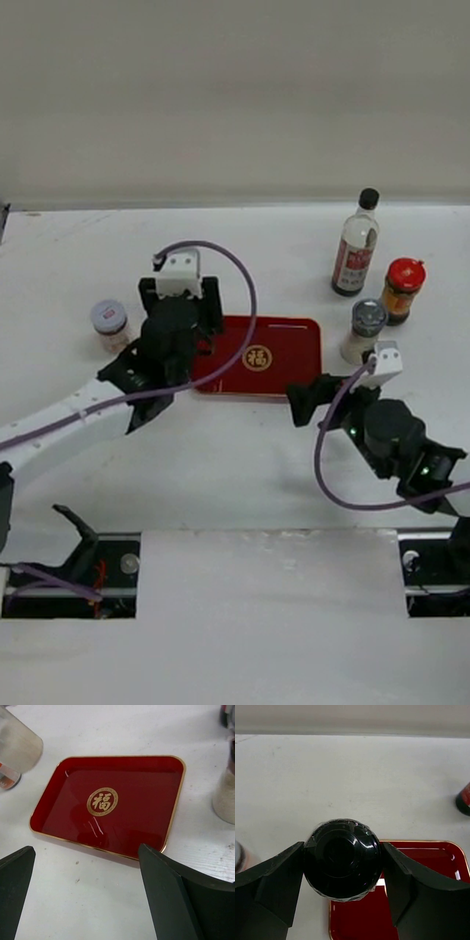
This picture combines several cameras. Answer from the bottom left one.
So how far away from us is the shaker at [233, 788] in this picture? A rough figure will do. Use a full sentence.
The range from the camera to the shaker at [233, 788] is 189 millimetres.
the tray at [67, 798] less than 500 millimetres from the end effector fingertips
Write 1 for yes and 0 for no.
1
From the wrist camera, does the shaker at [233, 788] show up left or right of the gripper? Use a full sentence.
The side of the gripper that the shaker at [233, 788] is on is the right.
